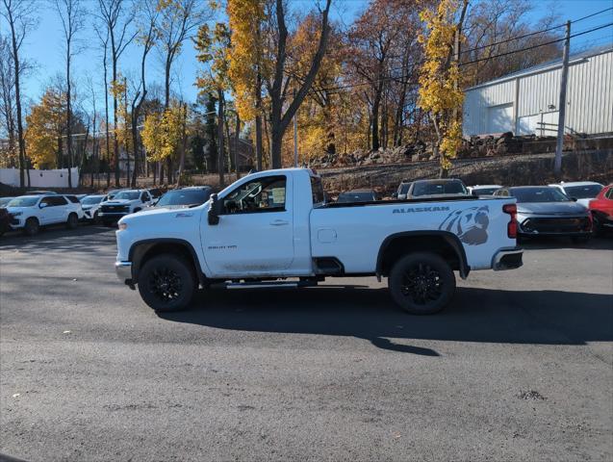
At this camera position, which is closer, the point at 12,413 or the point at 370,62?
the point at 12,413

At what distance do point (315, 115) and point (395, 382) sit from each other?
4289 cm

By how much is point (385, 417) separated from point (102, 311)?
203 inches

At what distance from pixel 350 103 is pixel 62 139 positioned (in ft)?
127

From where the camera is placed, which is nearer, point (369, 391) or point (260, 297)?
point (369, 391)

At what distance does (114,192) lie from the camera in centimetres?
2814

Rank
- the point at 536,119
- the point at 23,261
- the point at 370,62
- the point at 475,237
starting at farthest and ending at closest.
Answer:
the point at 370,62, the point at 536,119, the point at 23,261, the point at 475,237

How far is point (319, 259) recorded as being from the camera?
6.64 m

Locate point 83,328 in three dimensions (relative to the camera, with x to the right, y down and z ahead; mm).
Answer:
(-3002, 1313, 6383)

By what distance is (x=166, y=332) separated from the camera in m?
6.11

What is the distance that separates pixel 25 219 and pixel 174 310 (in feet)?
53.3

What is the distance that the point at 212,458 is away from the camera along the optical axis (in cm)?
322

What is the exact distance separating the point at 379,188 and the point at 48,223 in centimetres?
1613

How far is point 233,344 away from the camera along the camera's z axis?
5594 millimetres

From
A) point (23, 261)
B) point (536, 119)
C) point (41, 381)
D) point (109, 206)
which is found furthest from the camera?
point (536, 119)

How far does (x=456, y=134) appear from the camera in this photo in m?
20.2

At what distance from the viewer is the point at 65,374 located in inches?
188

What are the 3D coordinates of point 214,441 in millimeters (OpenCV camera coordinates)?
(-670, 1526, 3445)

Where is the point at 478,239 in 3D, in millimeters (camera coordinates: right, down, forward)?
(2309, 110, 6363)

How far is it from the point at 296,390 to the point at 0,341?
4101 millimetres

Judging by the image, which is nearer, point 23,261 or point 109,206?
point 23,261

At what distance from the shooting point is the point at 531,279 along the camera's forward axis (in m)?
8.85

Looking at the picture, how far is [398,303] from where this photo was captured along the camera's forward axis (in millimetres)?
6559
